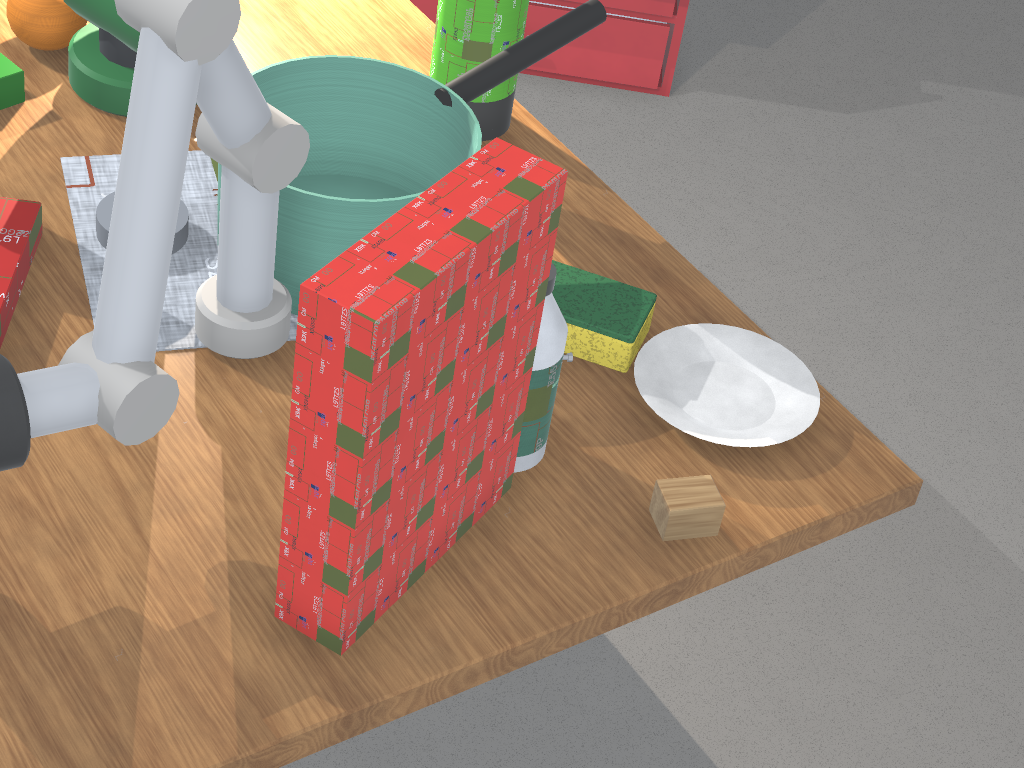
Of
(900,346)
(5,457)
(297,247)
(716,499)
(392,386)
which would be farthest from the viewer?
(900,346)

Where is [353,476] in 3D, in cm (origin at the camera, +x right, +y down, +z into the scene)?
(-9.2, 5.4, 114.0)

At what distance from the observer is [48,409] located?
1214mm

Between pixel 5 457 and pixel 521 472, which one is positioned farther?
pixel 521 472

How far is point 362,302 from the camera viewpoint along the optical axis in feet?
3.529

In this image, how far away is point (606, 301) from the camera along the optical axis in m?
1.496

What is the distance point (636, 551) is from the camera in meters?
1.344

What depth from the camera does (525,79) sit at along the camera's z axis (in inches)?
140.39

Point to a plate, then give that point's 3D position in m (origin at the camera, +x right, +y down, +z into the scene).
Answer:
(727, 385), at (0.164, 0.001, 1.488)

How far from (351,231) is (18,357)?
256 millimetres

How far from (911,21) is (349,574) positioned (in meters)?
3.004

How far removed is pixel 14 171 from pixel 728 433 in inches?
24.25

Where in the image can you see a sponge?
(602, 316)

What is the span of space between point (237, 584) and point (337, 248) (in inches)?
11.39

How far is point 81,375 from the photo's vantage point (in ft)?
4.032

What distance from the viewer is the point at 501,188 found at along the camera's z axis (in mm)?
1177

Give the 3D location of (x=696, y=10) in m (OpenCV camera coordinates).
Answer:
(0.362, -0.733, 3.846)

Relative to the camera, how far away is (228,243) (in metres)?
1.391

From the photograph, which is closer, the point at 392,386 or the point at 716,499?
the point at 392,386
